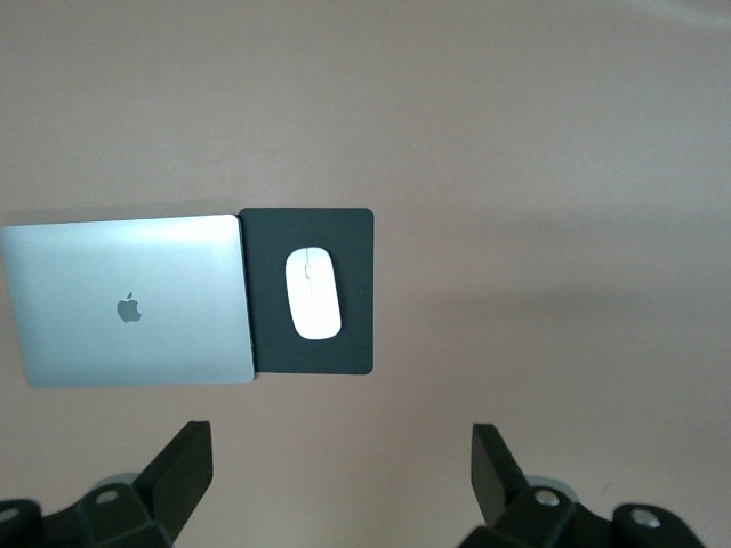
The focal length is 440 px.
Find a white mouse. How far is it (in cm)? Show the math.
Position in the image: (311, 276)
Edges: (305, 247), (319, 339)
Apparent size = √((319 − 305)² + (339 − 247)²) = 93 px
Physical size ≈ 11.3 cm
Depth = focal length × physical size ÷ apparent size = 440 × 11.3 ÷ 93 = 53.5 cm
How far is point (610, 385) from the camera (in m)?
0.552
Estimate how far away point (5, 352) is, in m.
0.574
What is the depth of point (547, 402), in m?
0.559
